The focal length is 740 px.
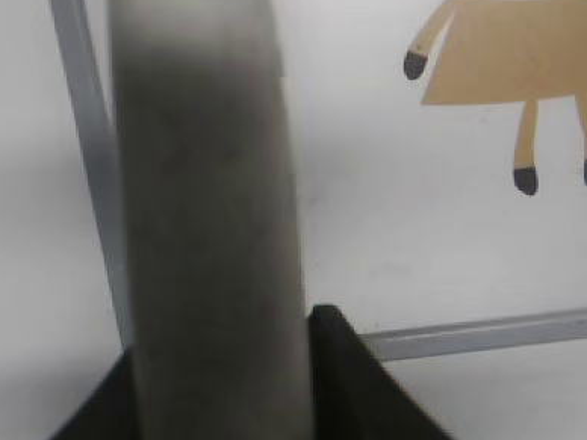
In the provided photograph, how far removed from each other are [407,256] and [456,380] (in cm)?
4.0

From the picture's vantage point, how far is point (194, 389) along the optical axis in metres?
0.087

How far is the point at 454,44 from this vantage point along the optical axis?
0.176 m

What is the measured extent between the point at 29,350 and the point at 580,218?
149 millimetres

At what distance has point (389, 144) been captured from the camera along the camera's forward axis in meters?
0.183

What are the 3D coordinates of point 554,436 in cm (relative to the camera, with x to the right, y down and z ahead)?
(7.1, 5.9, 21.0)

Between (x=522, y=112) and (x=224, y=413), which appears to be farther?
(x=522, y=112)

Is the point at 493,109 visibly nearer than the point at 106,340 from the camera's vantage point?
Yes

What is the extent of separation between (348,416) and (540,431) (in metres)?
0.140

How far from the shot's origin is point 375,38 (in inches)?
6.92

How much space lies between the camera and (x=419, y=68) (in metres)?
0.178

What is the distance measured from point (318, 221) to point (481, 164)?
0.138 feet

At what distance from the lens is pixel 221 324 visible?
0.285 feet

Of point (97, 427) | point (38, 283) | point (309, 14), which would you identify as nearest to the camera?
point (97, 427)

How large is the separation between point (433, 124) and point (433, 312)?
4.9 centimetres

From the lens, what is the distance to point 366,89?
17.9 centimetres

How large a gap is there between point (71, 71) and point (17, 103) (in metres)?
0.017

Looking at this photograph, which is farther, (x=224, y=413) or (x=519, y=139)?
(x=519, y=139)

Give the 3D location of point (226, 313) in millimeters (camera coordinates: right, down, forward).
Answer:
(-8, 11, 87)

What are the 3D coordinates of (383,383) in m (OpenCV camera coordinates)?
(0.011, 0.021, 0.096)

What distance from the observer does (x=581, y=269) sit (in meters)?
0.191

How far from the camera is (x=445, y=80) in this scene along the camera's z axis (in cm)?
17.8

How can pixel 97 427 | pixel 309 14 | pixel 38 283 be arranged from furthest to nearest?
pixel 38 283 → pixel 309 14 → pixel 97 427
